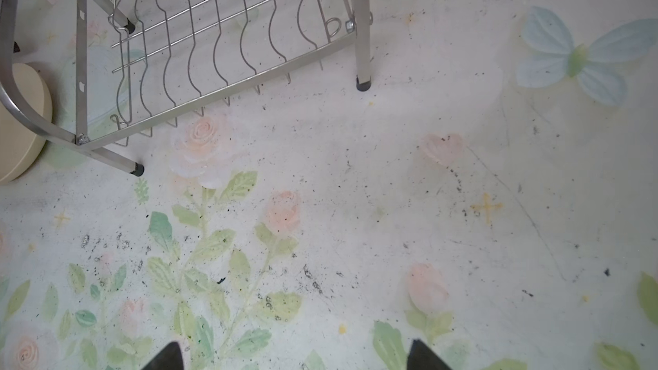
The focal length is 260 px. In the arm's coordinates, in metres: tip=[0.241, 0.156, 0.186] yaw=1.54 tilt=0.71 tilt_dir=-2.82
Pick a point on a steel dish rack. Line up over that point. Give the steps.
Steel dish rack: at (211, 38)
Spot straight below the gripper: (341, 294)
Gap right in the image ~ -0.169 m
Gap up in the image ~ 0.316 m
Image right, in the arm's axes = (cos(yaw), sin(yaw)) = (cos(1.54), sin(1.54)) = (0.031, 1.000)
Image up, in the arm's axes = (-sin(yaw), cos(yaw)) = (-1.000, 0.031)
Move = gap right * image right + gap up * image up = -0.169 * (0.031, 1.000) + 0.316 * (-1.000, 0.031) = (-0.321, -0.159) m
New position = tip + move = (0.241, 0.156) + (-0.321, -0.159) = (-0.080, -0.003) m
Distance to move = sqrt((-0.321)**2 + (-0.159)**2) = 0.358 m
Lined up before the move (within 0.02 m)? 0.358 >= 0.02, so no
